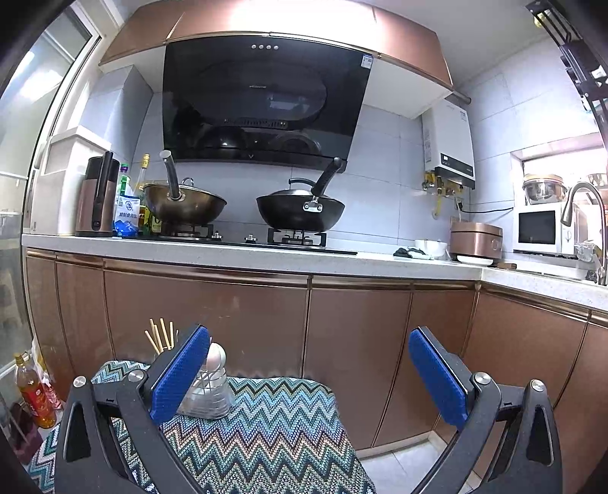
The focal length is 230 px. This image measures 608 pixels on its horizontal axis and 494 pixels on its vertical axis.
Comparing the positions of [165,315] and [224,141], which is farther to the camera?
[224,141]

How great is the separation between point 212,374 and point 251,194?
875 mm

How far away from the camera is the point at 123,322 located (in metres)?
0.475

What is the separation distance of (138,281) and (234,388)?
0.359 m

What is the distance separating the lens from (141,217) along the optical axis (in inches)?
29.99

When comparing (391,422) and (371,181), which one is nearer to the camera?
(391,422)

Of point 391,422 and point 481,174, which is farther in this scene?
point 481,174

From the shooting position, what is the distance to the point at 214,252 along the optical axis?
0.501 metres

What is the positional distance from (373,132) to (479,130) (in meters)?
0.843

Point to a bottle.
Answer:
(34, 395)

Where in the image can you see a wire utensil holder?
[207, 395]

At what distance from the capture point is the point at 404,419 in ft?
2.190

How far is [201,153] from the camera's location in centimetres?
94.5

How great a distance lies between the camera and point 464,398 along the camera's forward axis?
2.40 inches

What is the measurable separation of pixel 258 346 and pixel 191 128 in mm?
950

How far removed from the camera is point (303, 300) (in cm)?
55.7

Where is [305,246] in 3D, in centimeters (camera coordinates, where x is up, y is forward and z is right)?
(4.2, 79.2, -1.4)

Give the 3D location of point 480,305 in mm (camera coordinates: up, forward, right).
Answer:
(-165, 650, 600)

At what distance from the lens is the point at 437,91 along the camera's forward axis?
2.681 feet
